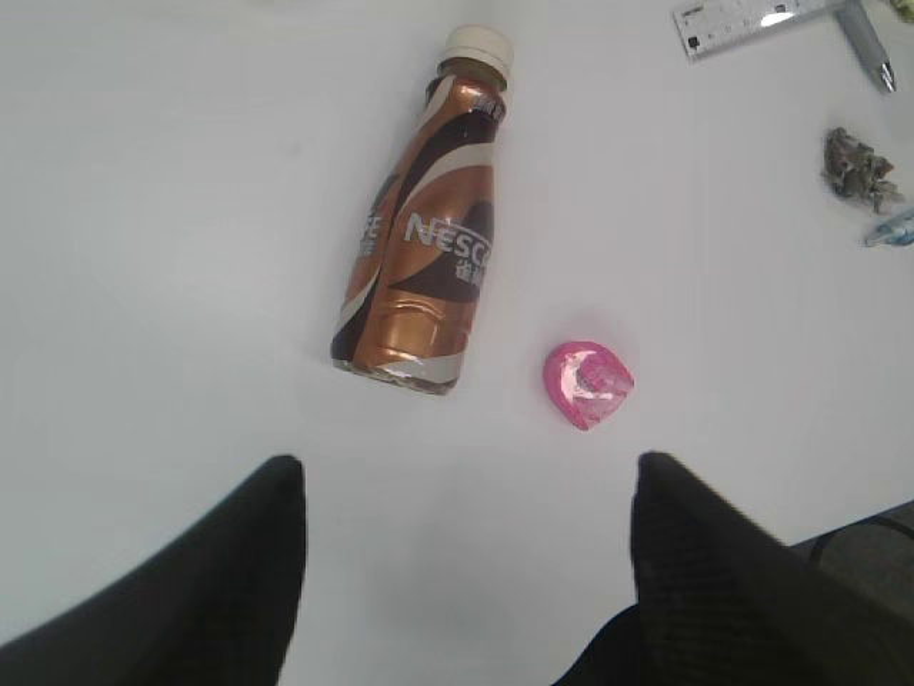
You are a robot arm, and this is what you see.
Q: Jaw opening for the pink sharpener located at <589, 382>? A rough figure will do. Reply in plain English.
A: The pink sharpener located at <589, 382> is approximately 4 centimeters in width.
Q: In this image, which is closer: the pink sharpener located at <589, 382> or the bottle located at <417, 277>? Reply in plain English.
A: For the pink sharpener located at <589, 382> versus the bottle located at <417, 277>, closer to the camera is the bottle.
